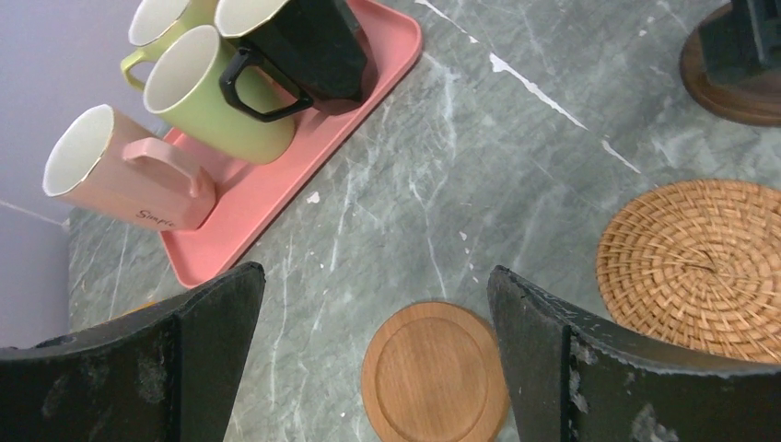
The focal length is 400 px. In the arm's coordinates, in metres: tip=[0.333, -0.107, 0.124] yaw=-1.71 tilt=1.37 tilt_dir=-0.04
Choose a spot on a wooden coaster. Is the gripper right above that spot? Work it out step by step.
Wooden coaster: at (432, 378)
Going straight down, the gripper lands at: (458, 324)
Gap right in the picture ≈ -0.018 m
Gap up in the picture ≈ -0.029 m
Picture right, in the arm's axes = (cos(yaw), sin(yaw)) = (cos(-1.71), sin(-1.71)) = (-0.139, -0.990)
Picture up, in the arm's axes = (-sin(yaw), cos(yaw)) = (0.990, -0.139)
Move = gap right × picture right + gap up × picture up = -0.018 × (-0.139, -0.990) + (-0.029) × (0.990, -0.139) = (-0.026, 0.022) m
Goal = tip + move = (0.333, -0.107) + (-0.026, 0.022) = (0.307, -0.085) m
Distance to move = √((-0.026)² + 0.022²) = 0.034 m
Lined up (within 0.02 m)? 0.034 ≥ 0.02, so no
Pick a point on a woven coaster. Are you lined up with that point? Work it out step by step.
Woven coaster: at (690, 243)
Going straight down, the gripper lands at: (458, 324)
Gap right in the picture ≈ 0.121 m
Gap up in the picture ≈ 0.028 m
Picture right, in the arm's axes = (cos(yaw), sin(yaw)) = (cos(-1.71), sin(-1.71)) = (-0.139, -0.990)
Picture up, in the arm's axes = (-sin(yaw), cos(yaw)) = (0.990, -0.139)
Move = gap right × picture right + gap up × picture up = 0.121 × (-0.139, -0.990) + 0.028 × (0.990, -0.139) = (0.011, -0.124) m
Goal = tip + move = (0.333, -0.107) + (0.011, -0.124) = (0.344, -0.231) m
Distance to move = √(0.011² + (-0.124)²) = 0.124 m
Lined up (within 0.02 m)? 0.124 ≥ 0.02, so no
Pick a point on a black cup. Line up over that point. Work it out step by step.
Black cup: at (305, 43)
Going straight down, the gripper lands at: (458, 324)
Gap right in the picture ≈ -0.068 m
Gap up in the picture ≈ 0.178 m
Picture right, in the arm's axes = (cos(yaw), sin(yaw)) = (cos(-1.71), sin(-1.71)) = (-0.139, -0.990)
Picture up, in the arm's axes = (-sin(yaw), cos(yaw)) = (0.990, -0.139)
Move = gap right × picture right + gap up × picture up = -0.068 × (-0.139, -0.990) + 0.178 × (0.990, -0.139) = (0.186, 0.043) m
Goal = tip + move = (0.333, -0.107) + (0.186, 0.043) = (0.519, -0.064) m
Distance to move = √(0.186² + 0.043²) = 0.191 m
Lined up to begin with (within 0.02 m)? 0.191 ≥ 0.02, so no
